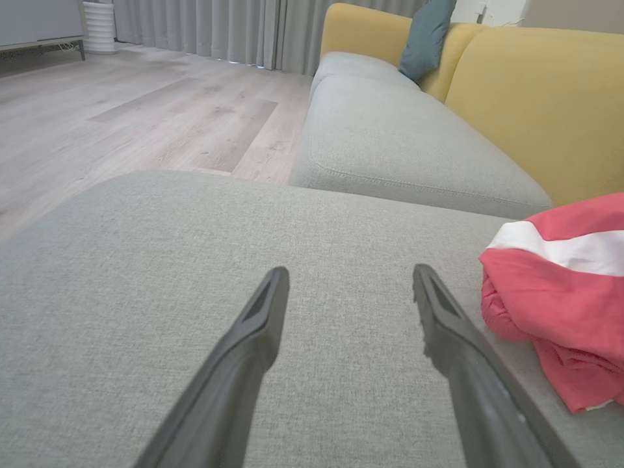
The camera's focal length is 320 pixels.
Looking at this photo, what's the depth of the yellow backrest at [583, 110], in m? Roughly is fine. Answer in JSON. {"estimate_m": 0.6}
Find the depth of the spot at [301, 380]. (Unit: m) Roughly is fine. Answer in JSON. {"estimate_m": 0.2}
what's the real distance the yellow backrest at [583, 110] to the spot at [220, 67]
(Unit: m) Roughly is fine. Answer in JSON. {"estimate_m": 3.1}
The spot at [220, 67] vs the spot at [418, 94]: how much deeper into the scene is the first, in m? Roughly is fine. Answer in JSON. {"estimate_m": 1.7}
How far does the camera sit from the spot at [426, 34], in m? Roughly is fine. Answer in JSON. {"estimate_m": 1.6}
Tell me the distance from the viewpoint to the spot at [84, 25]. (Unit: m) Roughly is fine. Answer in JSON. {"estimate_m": 2.5}
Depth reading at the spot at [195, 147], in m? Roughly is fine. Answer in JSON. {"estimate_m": 1.4}
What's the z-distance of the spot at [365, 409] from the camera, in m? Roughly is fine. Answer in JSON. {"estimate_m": 0.2}
